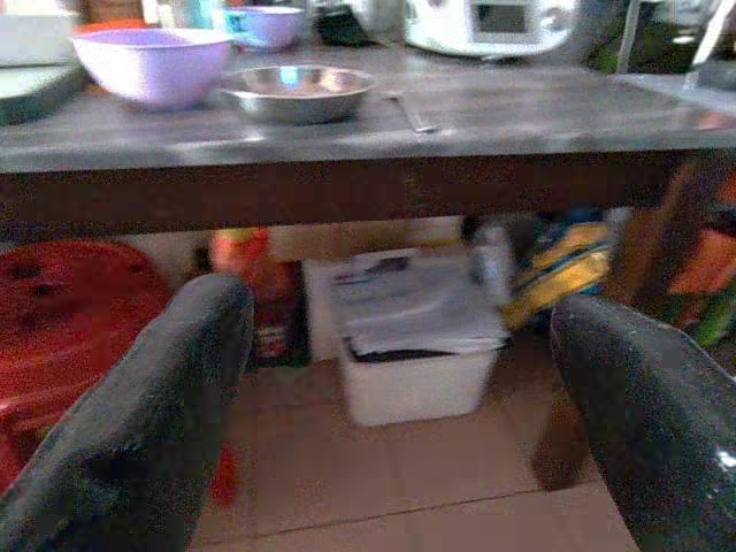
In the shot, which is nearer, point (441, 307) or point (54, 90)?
point (54, 90)

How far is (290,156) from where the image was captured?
1.273ft

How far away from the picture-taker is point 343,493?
33.93 inches

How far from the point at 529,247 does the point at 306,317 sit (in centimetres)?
52.1

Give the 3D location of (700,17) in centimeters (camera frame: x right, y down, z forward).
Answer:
(52.3, -40.8, 74.6)

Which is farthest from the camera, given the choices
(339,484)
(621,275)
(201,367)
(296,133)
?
(339,484)

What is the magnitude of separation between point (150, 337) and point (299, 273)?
3.100 feet

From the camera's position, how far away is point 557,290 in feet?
2.997

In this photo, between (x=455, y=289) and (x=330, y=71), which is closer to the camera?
(x=330, y=71)

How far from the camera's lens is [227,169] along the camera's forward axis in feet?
1.266

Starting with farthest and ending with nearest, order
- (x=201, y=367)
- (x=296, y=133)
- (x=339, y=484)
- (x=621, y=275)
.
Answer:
1. (x=339, y=484)
2. (x=621, y=275)
3. (x=296, y=133)
4. (x=201, y=367)

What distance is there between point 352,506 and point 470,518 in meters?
0.212

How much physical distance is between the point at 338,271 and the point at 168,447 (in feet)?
2.965

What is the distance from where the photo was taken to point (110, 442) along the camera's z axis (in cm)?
5.6

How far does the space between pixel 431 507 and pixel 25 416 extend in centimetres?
64.7

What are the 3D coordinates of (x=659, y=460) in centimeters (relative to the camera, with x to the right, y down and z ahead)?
(4.1, 2.7, 6.7)

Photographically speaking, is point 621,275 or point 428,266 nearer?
point 621,275

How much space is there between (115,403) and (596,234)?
3.013ft

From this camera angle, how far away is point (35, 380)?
1.715ft

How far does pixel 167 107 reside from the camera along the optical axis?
1.411 ft

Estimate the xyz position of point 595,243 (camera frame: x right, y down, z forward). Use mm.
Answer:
(406, -57, 853)

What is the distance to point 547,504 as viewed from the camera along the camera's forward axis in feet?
2.790

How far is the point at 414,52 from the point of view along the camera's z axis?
0.806 m
